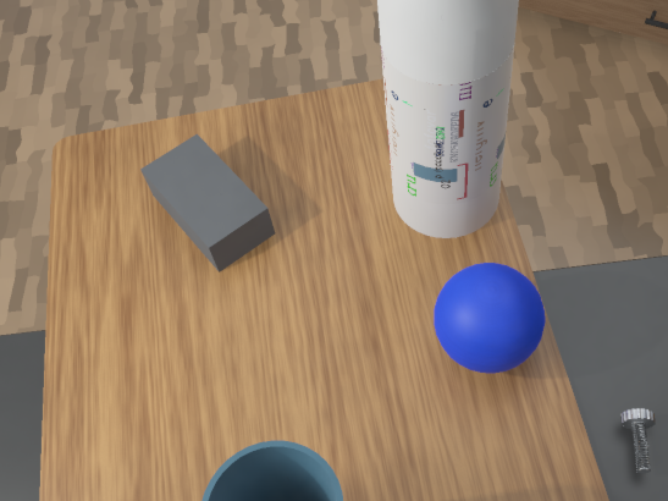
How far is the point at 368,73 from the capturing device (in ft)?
5.644

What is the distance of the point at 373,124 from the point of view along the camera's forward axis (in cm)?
64.1

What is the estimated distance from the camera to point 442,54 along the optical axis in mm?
434

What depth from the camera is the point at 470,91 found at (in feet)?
1.502

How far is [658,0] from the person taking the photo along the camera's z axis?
158.1cm

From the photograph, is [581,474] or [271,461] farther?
[581,474]

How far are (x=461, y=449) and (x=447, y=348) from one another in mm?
61

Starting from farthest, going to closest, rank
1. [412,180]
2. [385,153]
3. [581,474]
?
[385,153] > [412,180] > [581,474]

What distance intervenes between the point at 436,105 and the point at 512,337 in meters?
0.138

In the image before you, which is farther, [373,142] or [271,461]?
[373,142]

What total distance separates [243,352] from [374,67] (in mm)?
1270

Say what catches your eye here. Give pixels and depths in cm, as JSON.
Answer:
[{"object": "block", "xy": [209, 202], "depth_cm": 57.7}, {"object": "bolt", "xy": [639, 434], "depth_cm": 47.7}, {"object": "ball", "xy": [489, 318], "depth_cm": 47.0}]

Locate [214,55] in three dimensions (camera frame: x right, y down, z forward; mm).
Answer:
(-254, -414, 1796)

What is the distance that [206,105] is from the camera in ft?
5.639

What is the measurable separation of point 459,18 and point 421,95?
5.7 centimetres

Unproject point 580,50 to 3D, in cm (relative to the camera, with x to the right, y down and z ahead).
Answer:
(50.4, -40.8, 169.4)

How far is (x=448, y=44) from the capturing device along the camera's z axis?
42.8 centimetres

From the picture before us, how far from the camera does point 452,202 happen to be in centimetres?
54.2
